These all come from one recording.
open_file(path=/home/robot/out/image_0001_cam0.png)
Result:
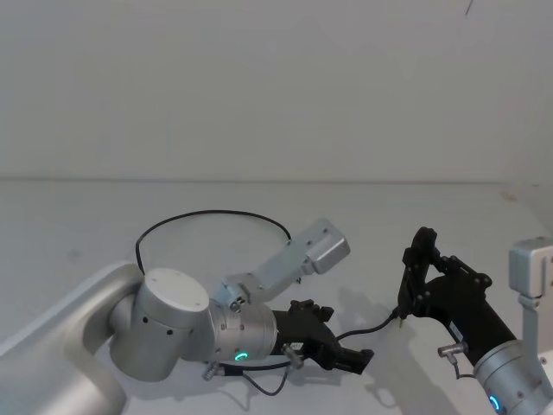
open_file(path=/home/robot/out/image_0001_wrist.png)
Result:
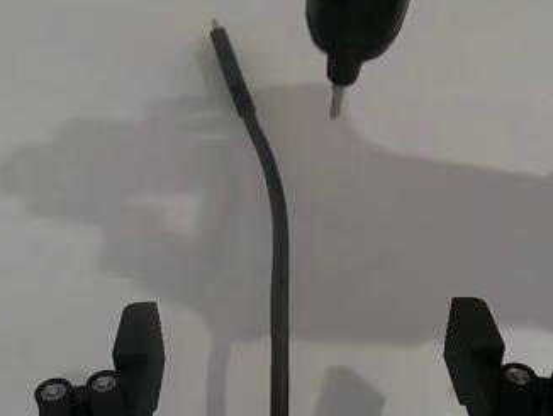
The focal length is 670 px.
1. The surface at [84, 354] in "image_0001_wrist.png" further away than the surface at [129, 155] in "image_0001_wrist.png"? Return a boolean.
false
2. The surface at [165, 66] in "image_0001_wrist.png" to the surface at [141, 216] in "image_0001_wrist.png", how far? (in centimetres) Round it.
7 cm
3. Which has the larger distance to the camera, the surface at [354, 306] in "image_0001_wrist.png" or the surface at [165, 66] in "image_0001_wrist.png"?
the surface at [165, 66] in "image_0001_wrist.png"
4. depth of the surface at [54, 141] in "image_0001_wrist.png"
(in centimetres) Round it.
26 cm
